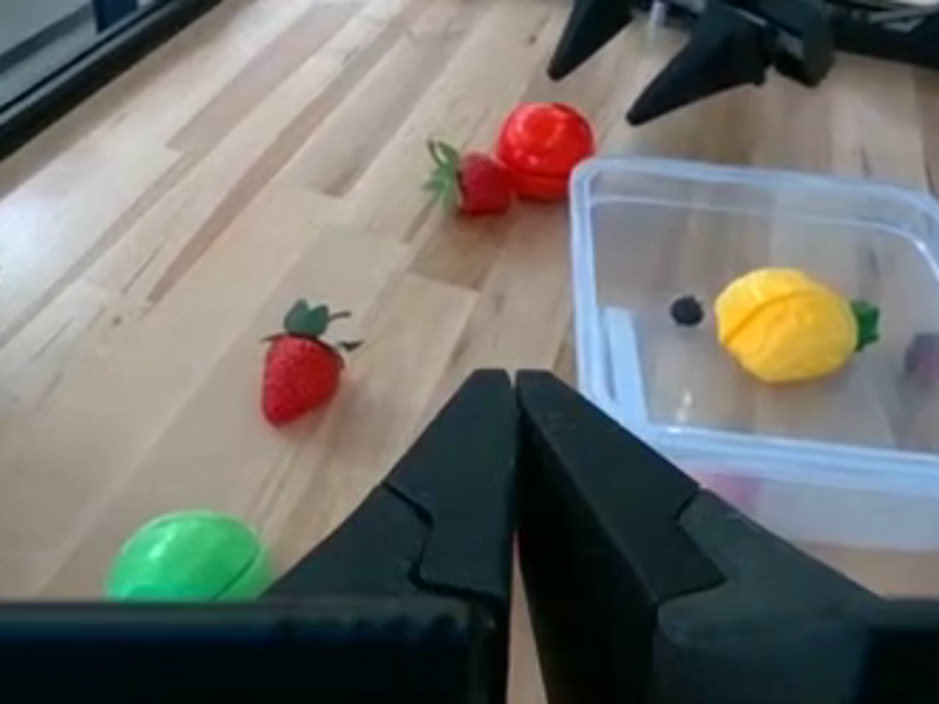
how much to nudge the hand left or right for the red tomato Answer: Just about 4.2 cm right.
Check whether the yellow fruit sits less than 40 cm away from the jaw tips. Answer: Yes.
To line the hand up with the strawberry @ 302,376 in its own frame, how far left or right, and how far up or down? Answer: Move the gripper 6.7 cm left and 11.3 cm down.
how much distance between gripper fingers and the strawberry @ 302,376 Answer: The strawberry @ 302,376 is 26.5 cm away.
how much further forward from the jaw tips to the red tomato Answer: About 38.2 cm.
